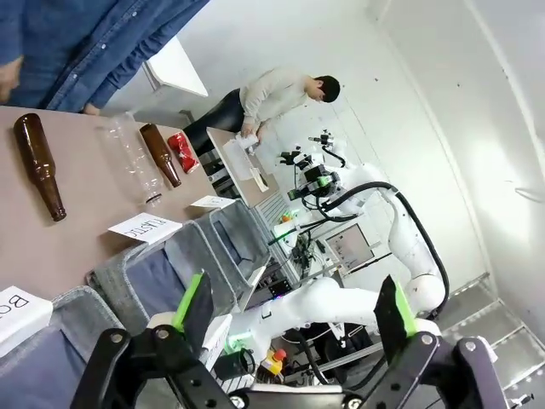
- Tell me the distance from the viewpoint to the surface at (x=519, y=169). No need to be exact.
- About 6 ft
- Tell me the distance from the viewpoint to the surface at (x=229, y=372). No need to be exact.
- About 3 ft
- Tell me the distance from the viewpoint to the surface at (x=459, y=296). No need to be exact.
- About 11 ft
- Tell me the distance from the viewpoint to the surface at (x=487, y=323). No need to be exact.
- About 9 ft
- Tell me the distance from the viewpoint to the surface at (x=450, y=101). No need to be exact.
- About 8 ft
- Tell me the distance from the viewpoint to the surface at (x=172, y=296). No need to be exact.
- About 2 ft
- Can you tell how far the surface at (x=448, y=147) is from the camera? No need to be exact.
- About 10 ft
